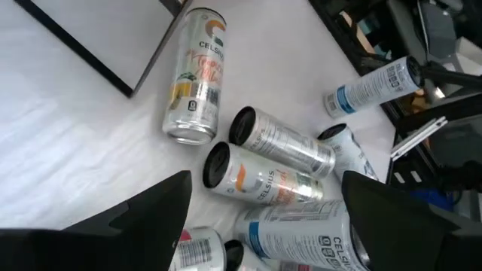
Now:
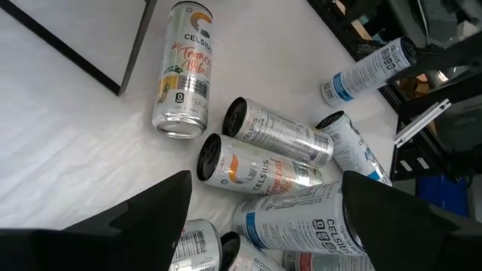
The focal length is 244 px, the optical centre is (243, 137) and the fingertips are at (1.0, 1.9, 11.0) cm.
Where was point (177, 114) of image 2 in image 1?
[188, 122]
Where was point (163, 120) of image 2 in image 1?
[174, 127]
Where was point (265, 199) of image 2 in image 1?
[269, 209]
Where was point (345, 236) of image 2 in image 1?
[350, 254]
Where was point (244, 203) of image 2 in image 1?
[247, 211]
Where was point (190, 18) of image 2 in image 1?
[205, 25]
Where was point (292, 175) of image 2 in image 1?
[295, 186]
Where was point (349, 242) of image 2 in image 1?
[354, 260]
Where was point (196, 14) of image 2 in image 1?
[211, 22]
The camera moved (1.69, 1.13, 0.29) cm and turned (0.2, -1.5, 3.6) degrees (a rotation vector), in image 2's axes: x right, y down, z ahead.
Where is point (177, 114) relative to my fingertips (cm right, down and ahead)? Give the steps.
In image 1: (188, 122)
Lens distortion: small
Without the rotation = (188, 122) rotated by (-0.2, 1.5, -3.6) degrees = (194, 126)
Shift in x = 194 - 177 = 17 px
Pixels from centre = 194 - 243 = -49 px
Depth = (focal length * move right - pixels from centre * move ahead) / shift = (244 * 1.69 - (-49) * 0.29) / 17 = (412.36 - (-14.21)) / 17 = 426.57 / 17 = 25.1 cm
Right of the camera = (x - centre x) * depth / focal length = (177 - 243) * 25.1 / 244 = -6.8 cm
Down from the camera = (y - centre y) * depth / focal length = (114 - 137) * 25.1 / 244 = -2.4 cm
Offset = (right, down, depth) - fingertips = (-6.8, -2.4, 25.1) - (1.0, 1.9, 11.0) = (-7.8, -4.3, 14.1) cm
Is that point where the fingertips would close? no
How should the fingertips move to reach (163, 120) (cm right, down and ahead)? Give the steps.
In image 1: (174, 127)
Lens distortion: small, but the shift is too small to rely on once the turn is undone
Depth by eye ≈ 24.7 cm
Right of the camera = (x - centre x) * depth / focal length = (163 - 243) * 24.7 / 244 = -8.1 cm
Down from the camera = (y - centre y) * depth / focal length = (120 - 137) * 24.7 / 244 = -1.7 cm
Offset = (right, down, depth) - fingertips = (-8.1, -1.7, 24.7) - (1.0, 1.9, 11.0) = (-9.1, -3.6, 13.7) cm
Is that point where the fingertips would close? no
